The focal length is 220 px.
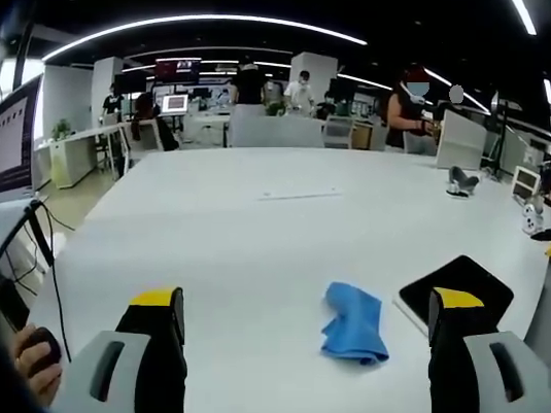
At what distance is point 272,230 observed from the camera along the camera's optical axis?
43.3 centimetres

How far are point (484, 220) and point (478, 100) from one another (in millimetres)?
6476

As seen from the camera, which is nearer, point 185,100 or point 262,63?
point 185,100

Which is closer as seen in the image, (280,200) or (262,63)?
(280,200)

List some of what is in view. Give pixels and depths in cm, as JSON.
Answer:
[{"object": "table", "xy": [274, 259], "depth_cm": 35.3}, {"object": "white counter", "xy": [274, 238], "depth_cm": 40.7}, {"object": "crumpled blue cleaning cloth", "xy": [354, 322], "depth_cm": 21.2}]

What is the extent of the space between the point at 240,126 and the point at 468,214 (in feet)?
3.78

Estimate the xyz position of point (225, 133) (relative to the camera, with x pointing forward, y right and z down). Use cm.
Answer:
(305.2, -76.6, -106.7)

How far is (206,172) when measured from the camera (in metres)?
0.76

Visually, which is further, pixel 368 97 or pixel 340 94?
pixel 368 97

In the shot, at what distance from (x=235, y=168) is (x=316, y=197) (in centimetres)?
36.2

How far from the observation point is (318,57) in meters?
4.41

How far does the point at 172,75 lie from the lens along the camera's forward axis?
2.50m

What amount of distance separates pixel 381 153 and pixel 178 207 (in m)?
1.18

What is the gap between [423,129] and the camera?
127.0 cm

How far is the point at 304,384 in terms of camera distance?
16.6cm

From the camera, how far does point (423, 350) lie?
0.17m

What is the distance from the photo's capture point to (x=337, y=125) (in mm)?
3021

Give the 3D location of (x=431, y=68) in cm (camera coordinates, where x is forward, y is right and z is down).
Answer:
(363.2, 379.8, -354.4)
